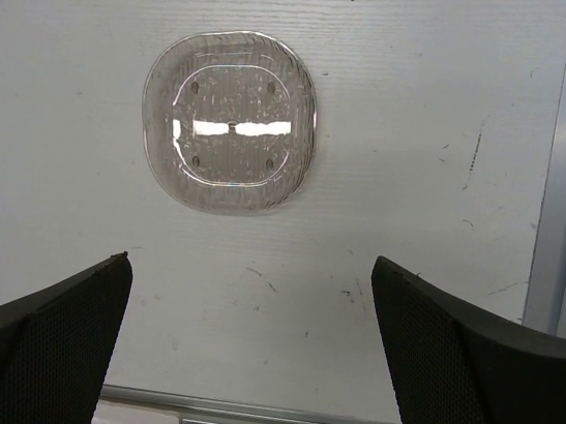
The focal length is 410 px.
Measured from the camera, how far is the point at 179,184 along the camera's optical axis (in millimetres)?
363

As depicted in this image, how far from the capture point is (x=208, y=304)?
0.384m

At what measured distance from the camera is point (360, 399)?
382mm

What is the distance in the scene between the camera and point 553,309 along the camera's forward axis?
343mm

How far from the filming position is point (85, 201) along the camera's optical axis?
14.92 inches

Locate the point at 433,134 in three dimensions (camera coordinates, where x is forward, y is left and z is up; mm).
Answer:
(326, -119, 61)

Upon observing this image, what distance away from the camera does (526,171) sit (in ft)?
1.058

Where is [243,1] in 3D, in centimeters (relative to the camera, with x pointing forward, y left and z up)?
(32.4, 3.2, 16.8)

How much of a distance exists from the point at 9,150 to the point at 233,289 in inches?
10.01

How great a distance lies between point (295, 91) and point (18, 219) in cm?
30.2

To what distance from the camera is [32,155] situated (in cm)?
37.7

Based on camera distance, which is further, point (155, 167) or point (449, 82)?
point (155, 167)

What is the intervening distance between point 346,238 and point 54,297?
278 millimetres

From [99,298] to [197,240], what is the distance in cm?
25.3

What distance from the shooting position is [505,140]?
1.050ft

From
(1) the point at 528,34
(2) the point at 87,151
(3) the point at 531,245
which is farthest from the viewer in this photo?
(2) the point at 87,151

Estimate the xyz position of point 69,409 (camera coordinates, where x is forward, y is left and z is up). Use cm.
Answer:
(10.1, 5.5, -5.1)

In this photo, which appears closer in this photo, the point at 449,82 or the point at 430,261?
the point at 449,82

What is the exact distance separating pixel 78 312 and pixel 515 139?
0.328 metres

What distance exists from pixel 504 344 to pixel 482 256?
0.298 meters

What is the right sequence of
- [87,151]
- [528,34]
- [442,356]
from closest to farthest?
[442,356], [528,34], [87,151]

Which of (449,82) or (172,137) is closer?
(449,82)

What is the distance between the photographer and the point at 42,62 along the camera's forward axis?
35.7 centimetres
